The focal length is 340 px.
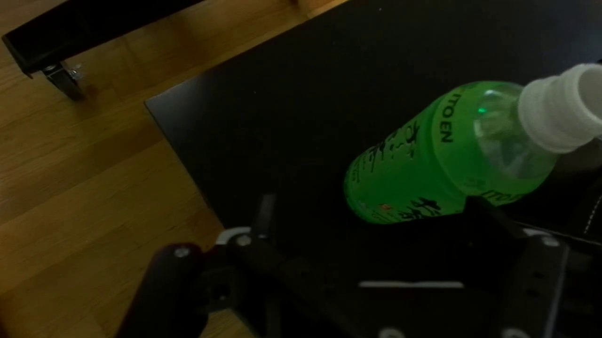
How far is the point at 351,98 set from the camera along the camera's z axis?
34.0 centimetres

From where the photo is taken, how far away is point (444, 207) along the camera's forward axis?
7.62 inches

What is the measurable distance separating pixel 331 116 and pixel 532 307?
266 mm

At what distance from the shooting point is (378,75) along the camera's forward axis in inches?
13.85

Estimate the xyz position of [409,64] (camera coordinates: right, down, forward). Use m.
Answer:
(0.111, -0.112, 0.363)

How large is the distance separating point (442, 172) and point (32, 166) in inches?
30.83

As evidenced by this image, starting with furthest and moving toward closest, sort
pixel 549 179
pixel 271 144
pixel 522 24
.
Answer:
pixel 522 24, pixel 549 179, pixel 271 144

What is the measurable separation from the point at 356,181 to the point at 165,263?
0.646 ft

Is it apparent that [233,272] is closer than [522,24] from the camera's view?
Yes

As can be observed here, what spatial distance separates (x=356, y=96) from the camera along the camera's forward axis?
1.120ft

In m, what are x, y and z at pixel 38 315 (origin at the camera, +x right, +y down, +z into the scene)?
(-0.483, 0.266, 0.630)

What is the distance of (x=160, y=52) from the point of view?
2.531 ft

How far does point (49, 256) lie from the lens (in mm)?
651

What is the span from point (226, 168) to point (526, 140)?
224mm

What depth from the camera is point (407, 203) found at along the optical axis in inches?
8.62

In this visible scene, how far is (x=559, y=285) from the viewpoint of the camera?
88mm

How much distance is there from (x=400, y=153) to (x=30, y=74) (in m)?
0.687

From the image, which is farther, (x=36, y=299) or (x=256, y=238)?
(x=36, y=299)

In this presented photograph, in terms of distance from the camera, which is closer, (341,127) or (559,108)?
(559,108)

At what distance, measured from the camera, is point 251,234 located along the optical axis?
121 mm

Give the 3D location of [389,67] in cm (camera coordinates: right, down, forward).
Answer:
(8.9, -10.6, 35.7)

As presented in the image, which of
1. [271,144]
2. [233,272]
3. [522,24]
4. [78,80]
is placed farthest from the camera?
[78,80]

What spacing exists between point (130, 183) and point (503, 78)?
0.671m
